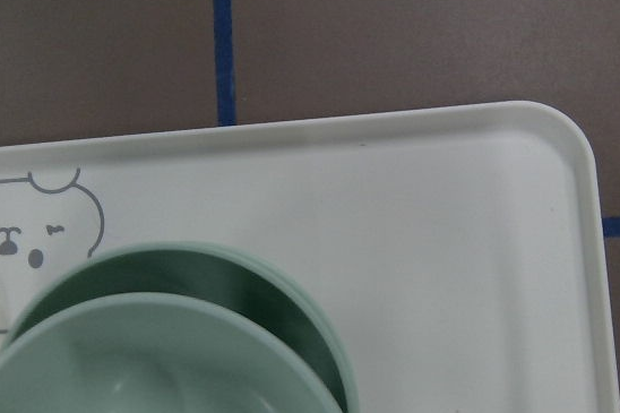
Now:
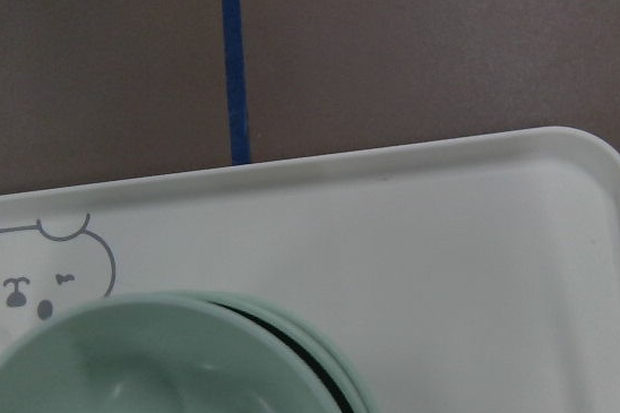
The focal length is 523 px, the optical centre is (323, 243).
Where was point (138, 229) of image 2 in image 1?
[126, 184]
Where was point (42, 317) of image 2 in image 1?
[33, 265]
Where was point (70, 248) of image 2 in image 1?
[61, 201]
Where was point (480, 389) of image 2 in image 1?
[441, 342]
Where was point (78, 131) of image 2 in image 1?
[69, 88]
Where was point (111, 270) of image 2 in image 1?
[100, 223]
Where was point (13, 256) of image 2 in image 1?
[4, 206]
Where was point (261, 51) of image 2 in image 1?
[249, 16]
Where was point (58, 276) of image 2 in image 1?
[48, 227]
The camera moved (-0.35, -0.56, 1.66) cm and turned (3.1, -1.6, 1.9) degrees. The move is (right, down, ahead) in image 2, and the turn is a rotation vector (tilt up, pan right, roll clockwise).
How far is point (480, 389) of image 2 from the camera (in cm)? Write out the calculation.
Same point in image 1: (441, 342)
Lens distortion: small
With the camera's turn undone = (441, 342) rotated by (-3.1, 1.6, -1.9) degrees = (462, 368)
Shift in y = 368 − 389 = -21 px
Pixels from centre = 368 − 243 = 125 px
Depth = (focal length × move down − pixels from centre × move ahead) ÷ shift = (523 × (-0.56) − 125 × 1.66) ÷ (-21) = (-292.88 − 207.5) ÷ (-21) = -500.38 ÷ (-21) = 23.8 cm
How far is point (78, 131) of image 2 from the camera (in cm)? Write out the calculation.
Same point in image 1: (69, 88)
Lens distortion: small
With the camera's turn undone = (69, 88) rotated by (-3.1, 1.6, -1.9) degrees = (86, 128)
Shift in x = 86 − 78 = 8 px, too small to triangulate
Estimated depth ≈ 28.6 cm
